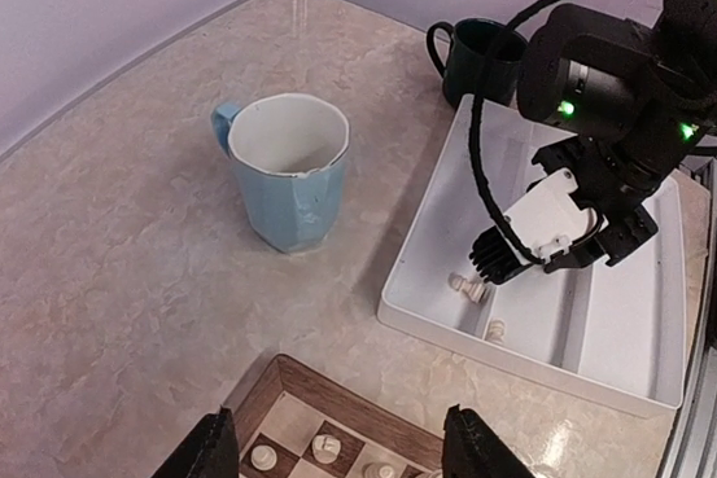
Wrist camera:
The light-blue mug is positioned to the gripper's left.
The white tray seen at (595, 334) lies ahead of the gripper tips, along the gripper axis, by 0.194 meters.
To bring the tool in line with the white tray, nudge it right.
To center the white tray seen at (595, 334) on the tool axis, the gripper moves 0.226 meters to the right and 0.162 meters down.
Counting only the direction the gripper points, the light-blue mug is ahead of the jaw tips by 0.278 meters.
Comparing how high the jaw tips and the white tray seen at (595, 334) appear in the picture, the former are lower.
